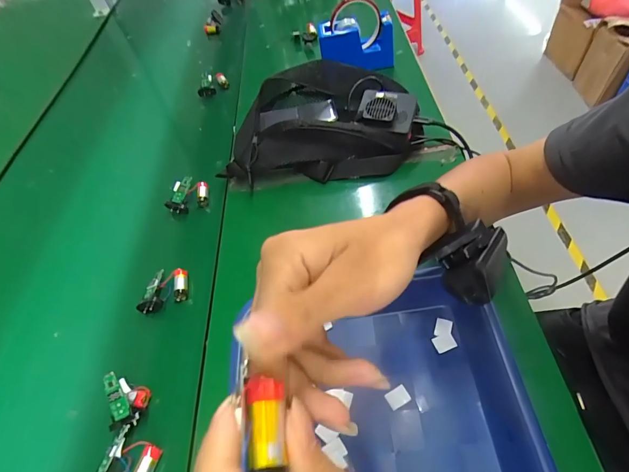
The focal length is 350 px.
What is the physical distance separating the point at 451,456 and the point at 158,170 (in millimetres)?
779

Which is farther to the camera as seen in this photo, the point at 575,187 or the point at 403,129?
the point at 403,129

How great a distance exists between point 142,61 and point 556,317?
117.5cm

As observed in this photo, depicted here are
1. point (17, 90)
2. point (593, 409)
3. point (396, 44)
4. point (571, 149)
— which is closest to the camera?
point (571, 149)

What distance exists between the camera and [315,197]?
1.668ft

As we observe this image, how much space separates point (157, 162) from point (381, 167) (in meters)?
0.56

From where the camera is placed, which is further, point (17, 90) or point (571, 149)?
point (17, 90)

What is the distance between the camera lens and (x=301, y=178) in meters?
0.52

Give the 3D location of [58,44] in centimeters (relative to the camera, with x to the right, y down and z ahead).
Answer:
(-70.2, -52.5, 100.8)

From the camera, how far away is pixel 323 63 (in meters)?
0.52

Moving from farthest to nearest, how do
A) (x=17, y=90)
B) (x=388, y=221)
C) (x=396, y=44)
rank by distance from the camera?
1. (x=17, y=90)
2. (x=396, y=44)
3. (x=388, y=221)

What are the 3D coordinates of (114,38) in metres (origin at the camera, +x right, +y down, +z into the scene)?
(-0.557, -0.553, 1.018)

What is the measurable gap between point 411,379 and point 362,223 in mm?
212

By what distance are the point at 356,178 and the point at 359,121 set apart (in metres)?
0.08

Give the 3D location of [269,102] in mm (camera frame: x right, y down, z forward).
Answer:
(-72, -219, 588)

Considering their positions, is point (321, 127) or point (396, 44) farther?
point (396, 44)

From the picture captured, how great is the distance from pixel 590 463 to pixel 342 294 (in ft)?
1.20

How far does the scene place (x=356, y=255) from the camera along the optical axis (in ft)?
0.55

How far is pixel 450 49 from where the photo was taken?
85.17 inches

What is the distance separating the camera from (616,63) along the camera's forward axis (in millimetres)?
1447

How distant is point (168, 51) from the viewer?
3.418 ft

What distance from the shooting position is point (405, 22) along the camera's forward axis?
6.793 ft

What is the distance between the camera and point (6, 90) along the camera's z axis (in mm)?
1001
